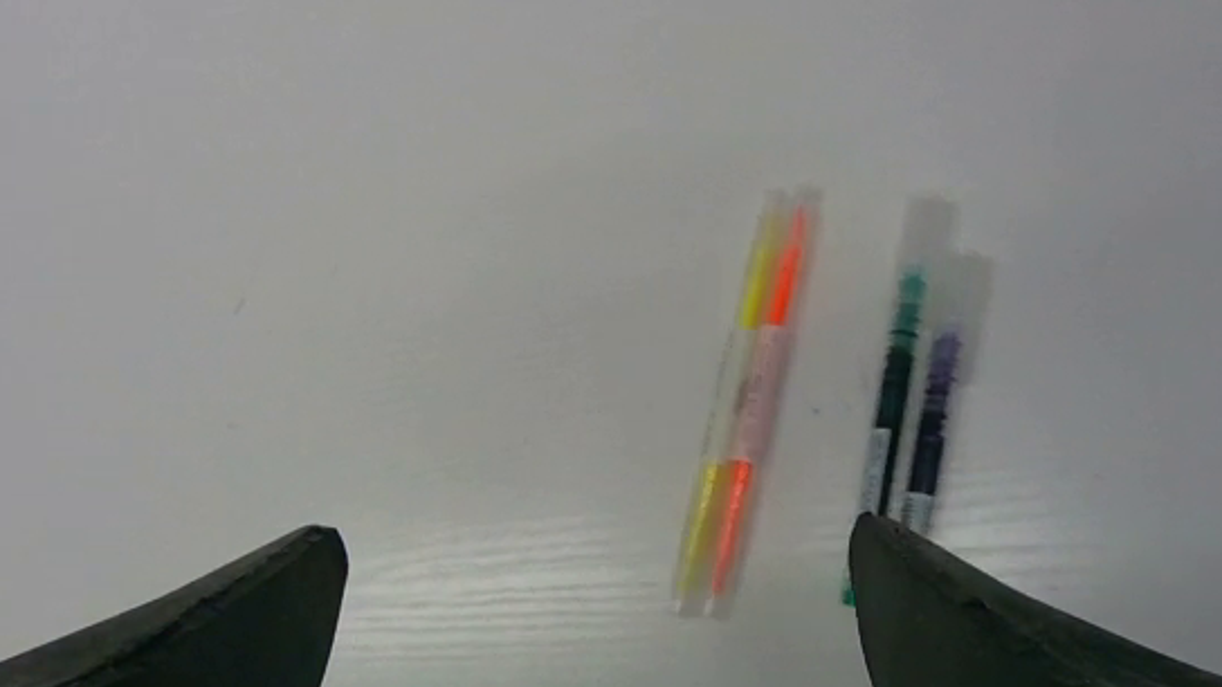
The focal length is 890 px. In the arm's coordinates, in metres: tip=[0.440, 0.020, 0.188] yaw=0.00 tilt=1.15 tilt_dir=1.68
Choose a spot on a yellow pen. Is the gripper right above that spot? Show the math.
Yellow pen: at (699, 533)
Going straight down, the gripper lands at: (730, 602)
Error right in the picture ≈ -0.010 m
Error up in the picture ≈ 0.024 m
Picture right, in the arm's axes = (cos(yaw), sin(yaw)) = (cos(0.00), sin(0.00)) = (1.000, 0.000)
Picture up, in the arm's axes = (-sin(yaw), cos(yaw)) = (0.000, 1.000)
Move = error right × picture right + error up × picture up = -0.010 × (1.000, 0.000) + 0.024 × (0.000, 1.000) = (-0.010, 0.024) m
New position = tip + move = (0.440, 0.020) + (-0.010, 0.024) = (0.430, 0.044) m
Length of the move = √((-0.010)² + 0.024²) = 0.026 m
Lined up (within 0.02 m)? 0.026 ≥ 0.02, so no
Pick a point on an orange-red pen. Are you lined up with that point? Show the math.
Orange-red pen: at (773, 335)
Going straight down, the gripper lands at: (730, 602)
Error right in the picture ≈ 0.019 m
Error up in the picture ≈ 0.091 m
Picture right, in the arm's axes = (cos(yaw), sin(yaw)) = (cos(0.00), sin(0.00)) = (1.000, 0.000)
Picture up, in the arm's axes = (-sin(yaw), cos(yaw)) = (0.000, 1.000)
Move = error right × picture right + error up × picture up = 0.019 × (1.000, 0.000) + 0.091 × (0.000, 1.000) = (0.019, 0.091) m
New position = tip + move = (0.440, 0.020) + (0.019, 0.091) = (0.459, 0.111) m
Length of the move = √(0.019² + 0.091²) = 0.093 m
Lined up (within 0.02 m)? 0.093 ≥ 0.02, so no
